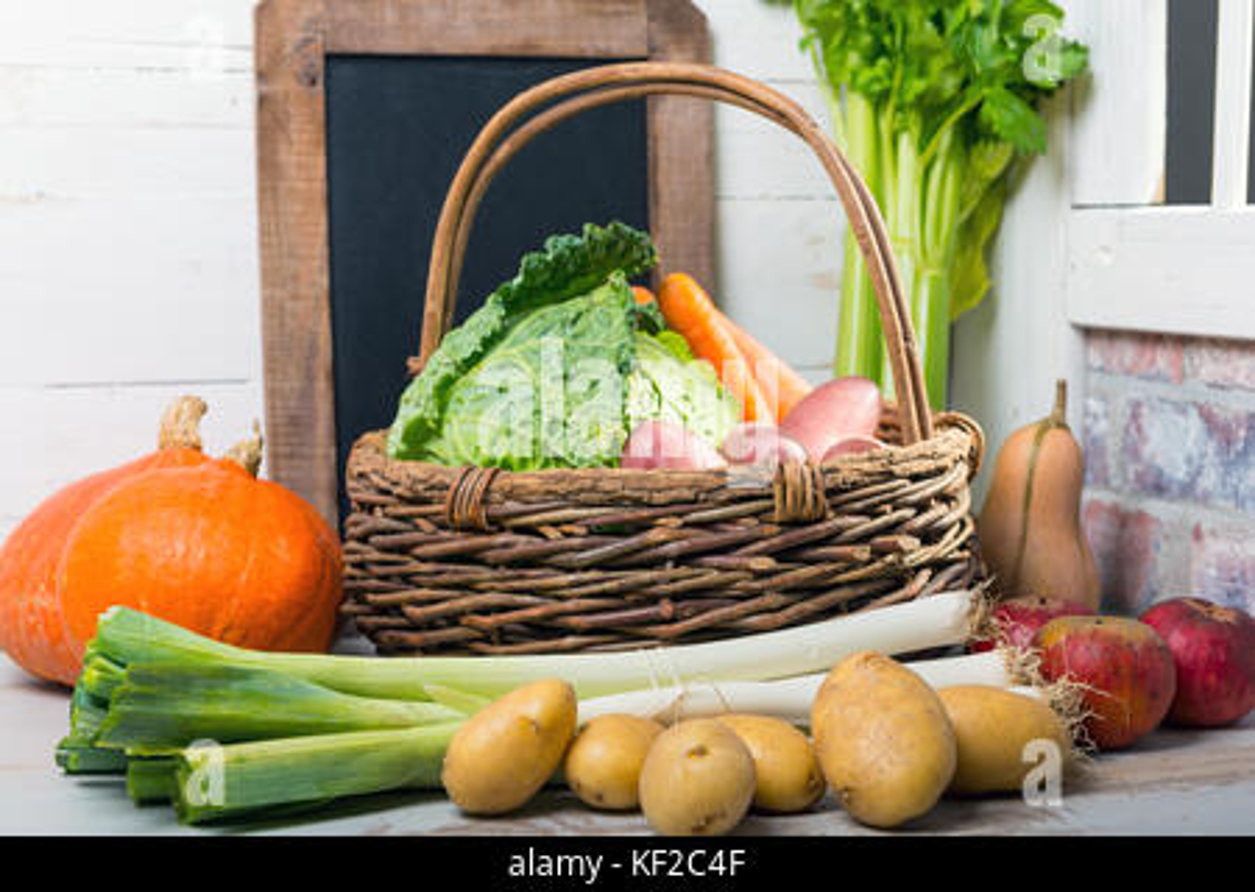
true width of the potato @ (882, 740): 65mm.
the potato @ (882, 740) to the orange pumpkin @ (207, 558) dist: 426mm.
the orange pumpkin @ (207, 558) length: 163mm.
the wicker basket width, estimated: 349mm.
